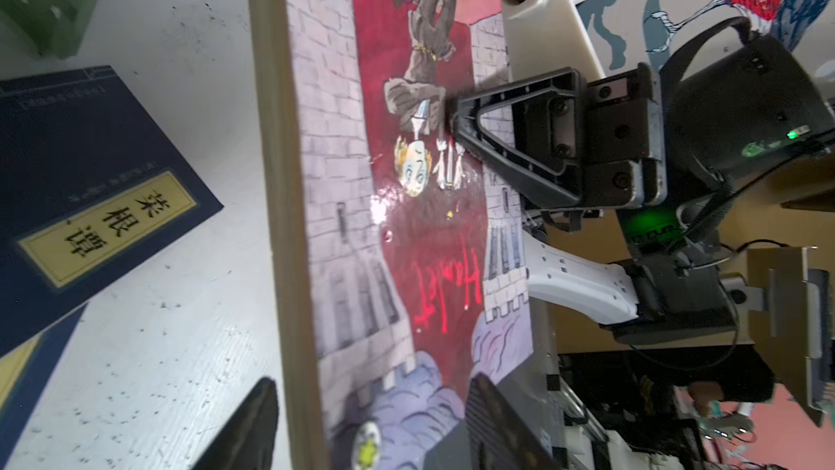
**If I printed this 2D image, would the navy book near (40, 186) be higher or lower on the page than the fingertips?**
higher

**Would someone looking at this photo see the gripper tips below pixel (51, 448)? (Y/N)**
N

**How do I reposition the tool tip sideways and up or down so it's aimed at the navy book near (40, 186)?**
left: 18.9 cm and up: 0.2 cm

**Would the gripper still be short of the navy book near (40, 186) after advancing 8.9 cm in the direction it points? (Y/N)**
Y

